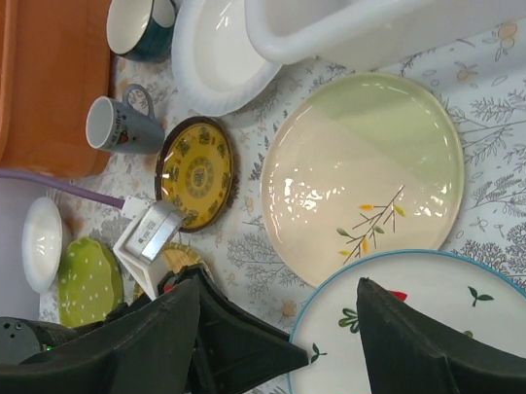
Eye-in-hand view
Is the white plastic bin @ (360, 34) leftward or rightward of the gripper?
right
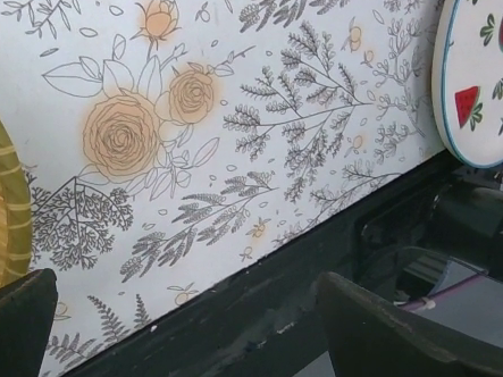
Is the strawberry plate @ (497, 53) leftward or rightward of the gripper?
right
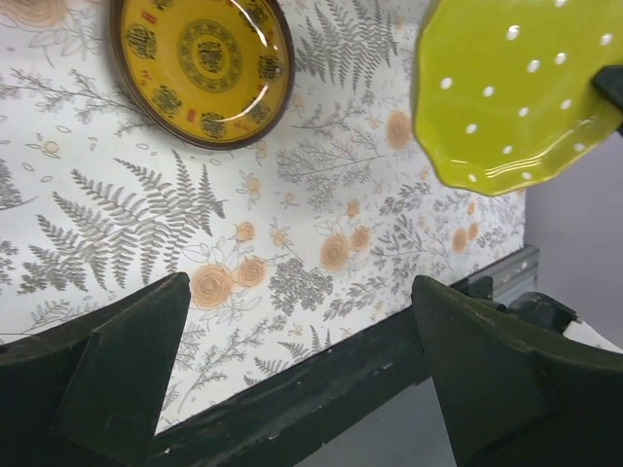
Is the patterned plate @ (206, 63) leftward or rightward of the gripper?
left
